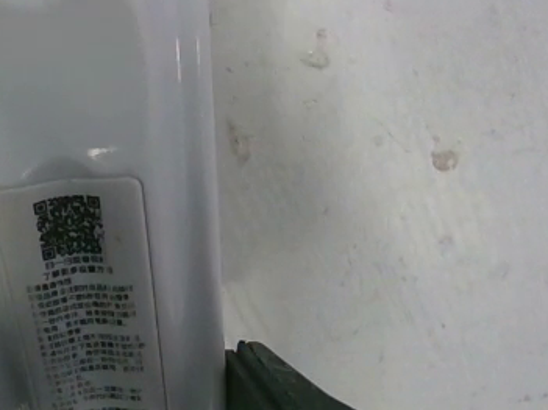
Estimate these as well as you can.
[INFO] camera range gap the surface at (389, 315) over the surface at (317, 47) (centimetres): 2.9
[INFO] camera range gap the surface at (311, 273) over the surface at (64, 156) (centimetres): 6.8
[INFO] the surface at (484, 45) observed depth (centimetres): 15.0
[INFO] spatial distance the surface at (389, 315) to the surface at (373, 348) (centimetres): 1.0
